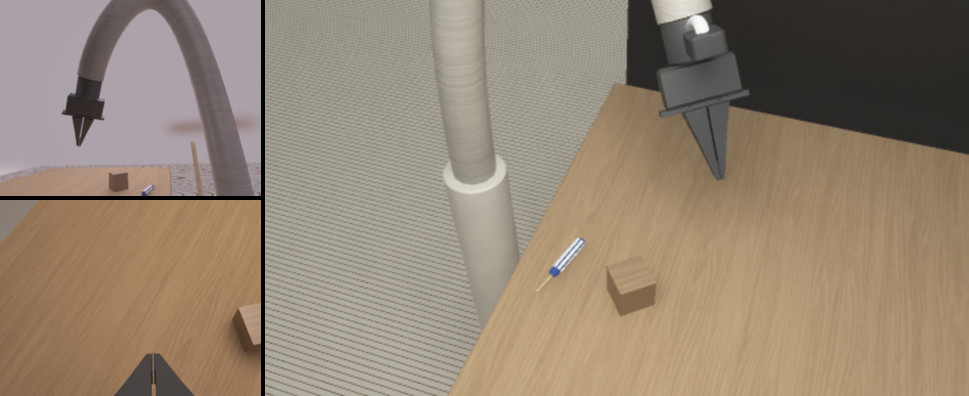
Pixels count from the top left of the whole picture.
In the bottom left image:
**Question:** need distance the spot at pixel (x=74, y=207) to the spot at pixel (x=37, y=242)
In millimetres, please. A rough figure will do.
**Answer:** About 107 millimeters.

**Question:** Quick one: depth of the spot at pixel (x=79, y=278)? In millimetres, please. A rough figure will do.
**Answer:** About 376 millimeters.

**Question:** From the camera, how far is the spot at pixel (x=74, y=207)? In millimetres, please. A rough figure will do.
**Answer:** About 455 millimeters.

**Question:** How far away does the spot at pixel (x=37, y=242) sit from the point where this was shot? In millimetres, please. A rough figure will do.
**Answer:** About 441 millimeters.

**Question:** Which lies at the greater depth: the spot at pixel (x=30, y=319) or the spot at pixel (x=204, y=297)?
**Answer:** The spot at pixel (x=30, y=319).

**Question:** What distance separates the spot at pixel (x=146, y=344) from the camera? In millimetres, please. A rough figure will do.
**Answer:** About 296 millimeters.

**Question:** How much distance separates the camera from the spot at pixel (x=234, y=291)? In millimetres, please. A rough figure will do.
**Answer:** About 293 millimeters.

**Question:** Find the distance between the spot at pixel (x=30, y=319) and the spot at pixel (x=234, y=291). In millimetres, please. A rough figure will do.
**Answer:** About 332 millimeters.

